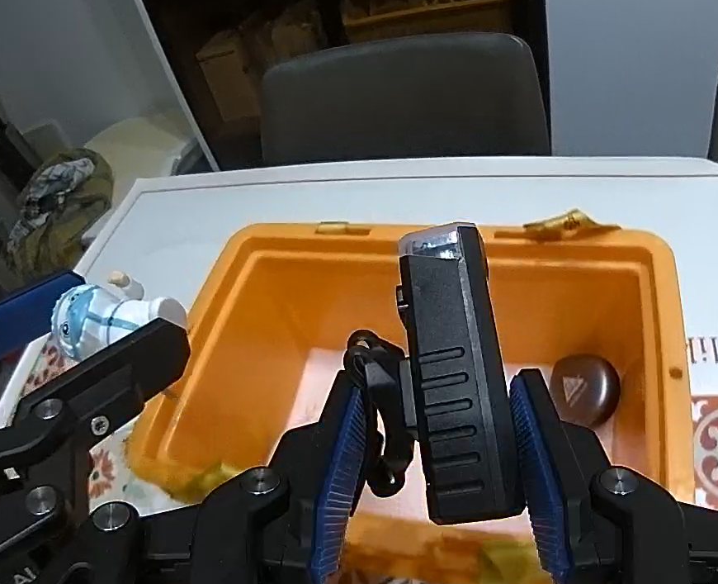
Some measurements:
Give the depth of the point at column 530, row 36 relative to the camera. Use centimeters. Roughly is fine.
85 cm
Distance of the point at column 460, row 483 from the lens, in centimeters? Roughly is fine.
10 cm
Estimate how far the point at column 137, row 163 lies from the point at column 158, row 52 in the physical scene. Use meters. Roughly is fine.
0.41 m
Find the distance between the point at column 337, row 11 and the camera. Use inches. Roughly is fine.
38 in
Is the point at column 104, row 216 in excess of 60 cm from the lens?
Yes
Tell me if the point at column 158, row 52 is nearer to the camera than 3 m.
Yes
